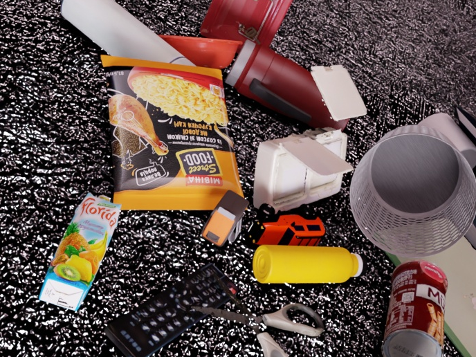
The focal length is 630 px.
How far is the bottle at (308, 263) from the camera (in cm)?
75.8
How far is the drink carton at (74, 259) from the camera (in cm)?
62.2
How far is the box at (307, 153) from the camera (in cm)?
80.6
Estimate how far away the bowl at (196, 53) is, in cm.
97.4
